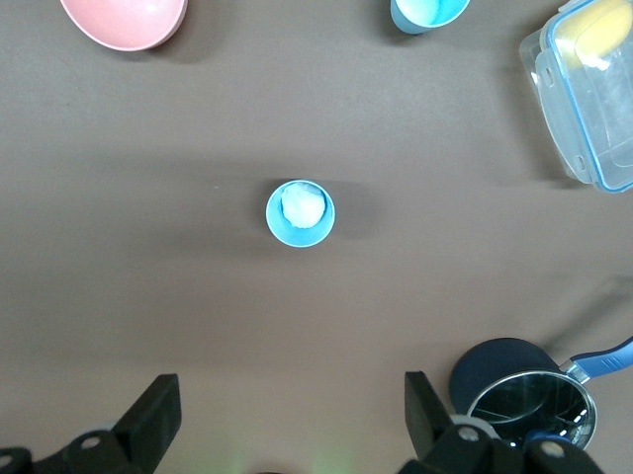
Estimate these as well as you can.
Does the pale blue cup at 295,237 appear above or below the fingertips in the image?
above

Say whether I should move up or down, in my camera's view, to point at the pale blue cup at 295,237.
up

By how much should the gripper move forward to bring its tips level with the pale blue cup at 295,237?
324 millimeters

